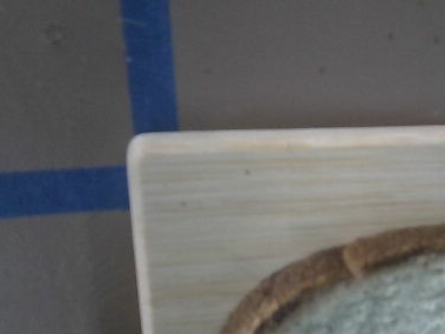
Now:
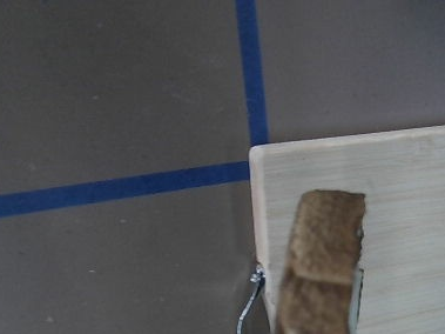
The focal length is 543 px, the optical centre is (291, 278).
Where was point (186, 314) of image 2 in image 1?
out of view
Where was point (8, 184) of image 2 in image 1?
out of view
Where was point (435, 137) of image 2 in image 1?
out of view
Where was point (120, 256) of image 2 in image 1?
out of view
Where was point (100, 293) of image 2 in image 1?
out of view
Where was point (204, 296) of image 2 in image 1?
out of view
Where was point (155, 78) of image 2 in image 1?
out of view
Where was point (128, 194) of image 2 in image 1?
out of view
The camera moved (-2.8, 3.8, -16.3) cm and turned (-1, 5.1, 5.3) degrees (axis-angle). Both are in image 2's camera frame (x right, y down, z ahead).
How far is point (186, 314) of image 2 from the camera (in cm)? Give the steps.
Same point in image 1: out of view, so can't triangulate
Depth by eye: about 29.7 cm
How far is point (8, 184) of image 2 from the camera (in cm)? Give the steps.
Same point in image 1: out of view, so can't triangulate
Depth by eye: about 24.4 cm
